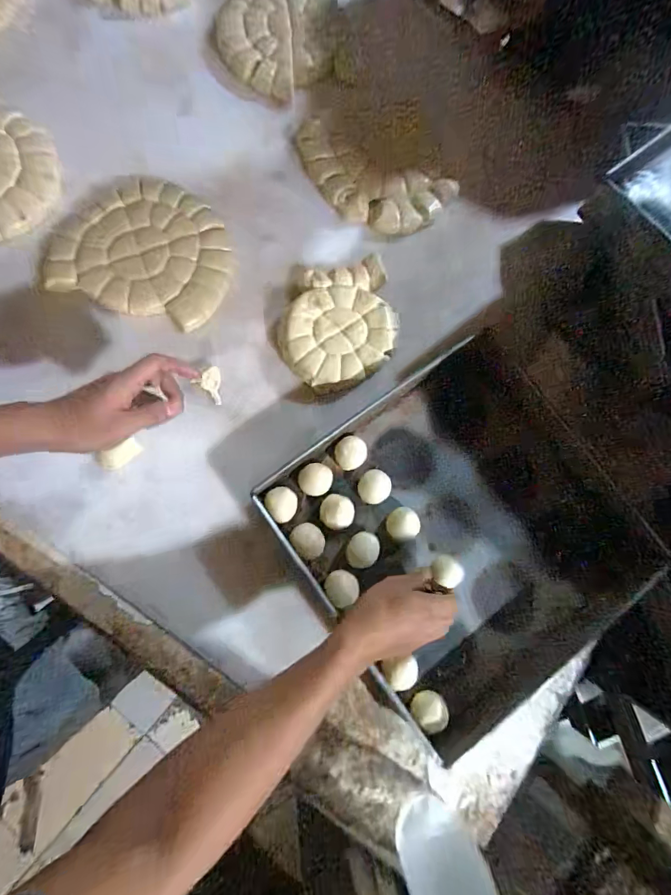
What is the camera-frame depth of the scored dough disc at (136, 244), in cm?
61.4
